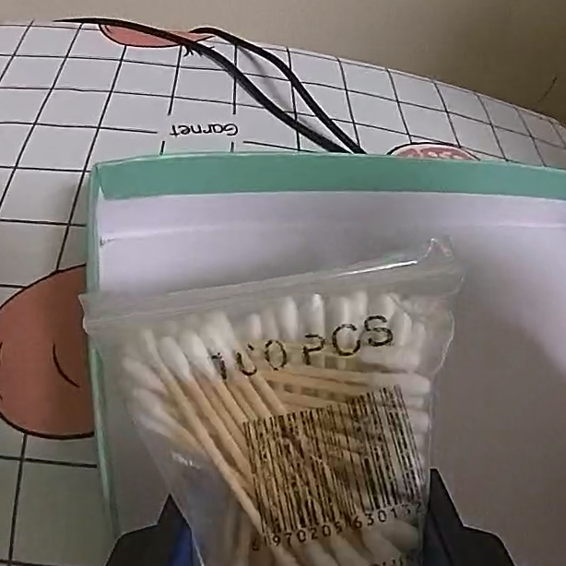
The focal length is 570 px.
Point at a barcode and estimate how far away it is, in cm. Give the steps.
Position in the image: (334, 465)
Edge pixels: (256, 484), (418, 446)
Apparent span = √((418 − 256)² + (484 − 446)²) = 166 px
True span ≈ 3.2 cm
Distance from the camera = focal length × true span / apparent span = 570 × 3.2 / 166 = 11.0 cm
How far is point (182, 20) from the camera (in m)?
0.333
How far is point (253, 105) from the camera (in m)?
0.248
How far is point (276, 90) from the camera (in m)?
0.258
